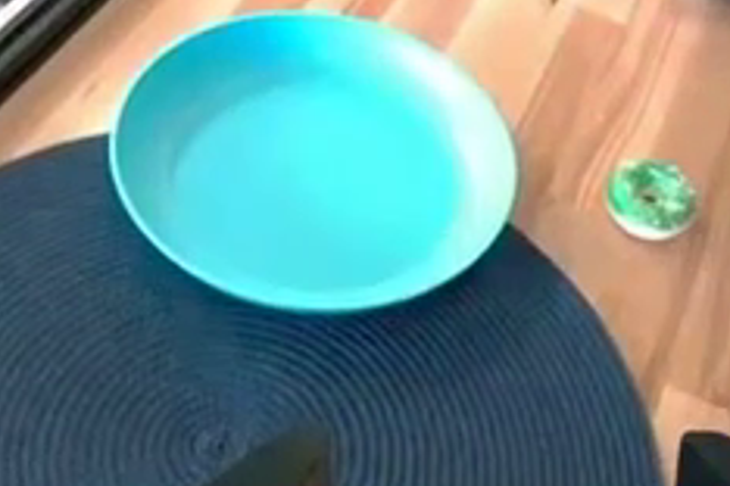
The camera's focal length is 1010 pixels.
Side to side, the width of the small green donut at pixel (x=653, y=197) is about 5.2 cm.
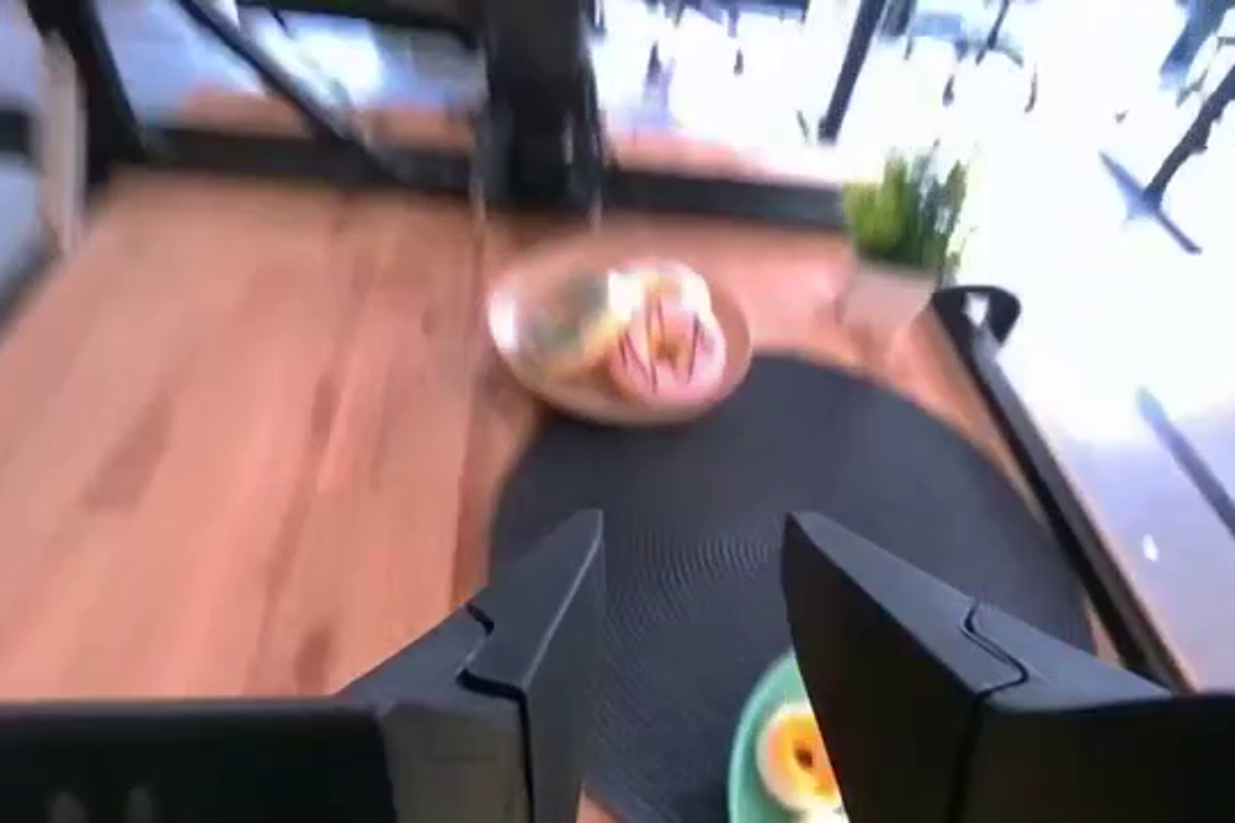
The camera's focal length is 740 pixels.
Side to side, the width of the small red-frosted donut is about 7.4 cm.
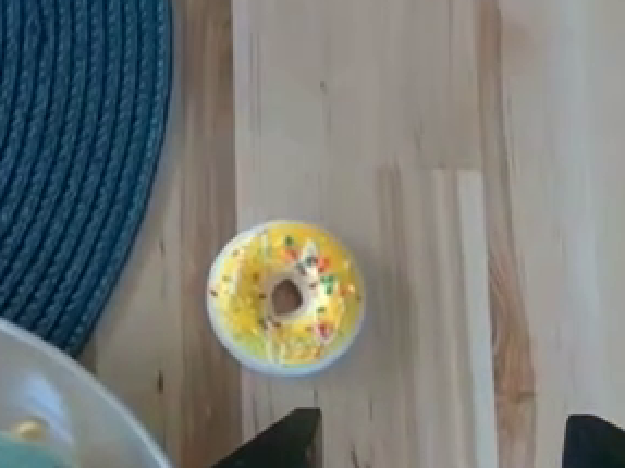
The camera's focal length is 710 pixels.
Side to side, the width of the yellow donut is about 4.9 cm.
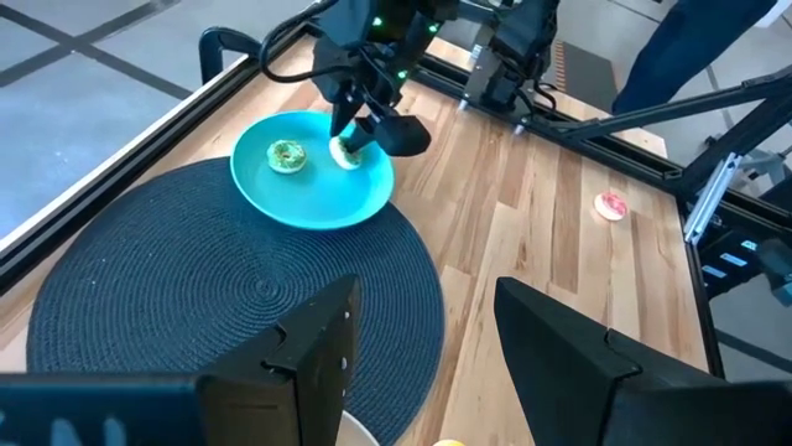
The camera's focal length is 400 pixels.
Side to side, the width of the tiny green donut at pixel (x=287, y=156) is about 4.8 cm.
